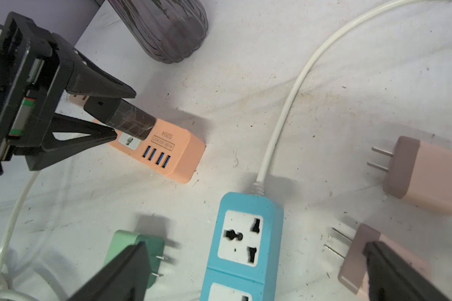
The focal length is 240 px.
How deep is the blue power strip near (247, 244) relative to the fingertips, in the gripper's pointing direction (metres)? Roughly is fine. 0.07
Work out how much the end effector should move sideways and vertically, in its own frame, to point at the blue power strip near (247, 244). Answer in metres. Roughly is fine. 0.01 left; 0.08 down
